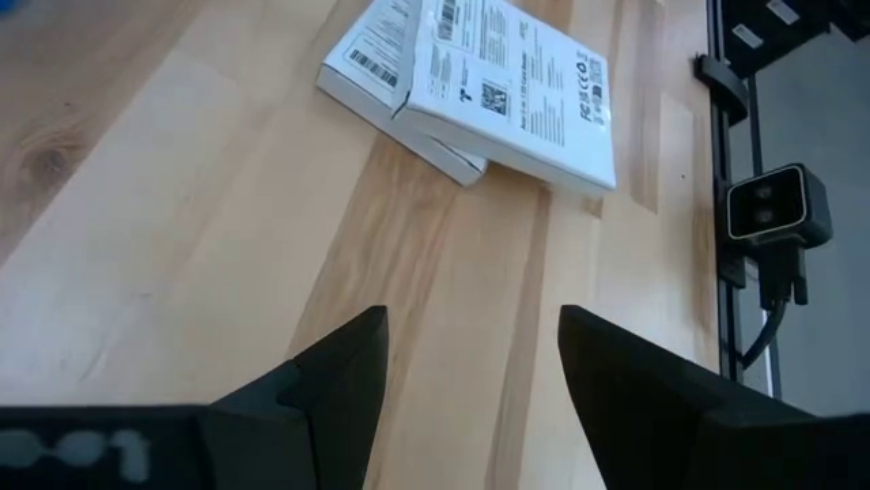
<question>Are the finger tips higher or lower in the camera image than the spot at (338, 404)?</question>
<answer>higher</answer>
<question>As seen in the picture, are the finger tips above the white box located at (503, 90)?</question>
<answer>no</answer>
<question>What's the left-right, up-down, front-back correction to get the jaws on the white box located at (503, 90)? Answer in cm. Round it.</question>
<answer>right: 2 cm; up: 6 cm; forward: 12 cm</answer>
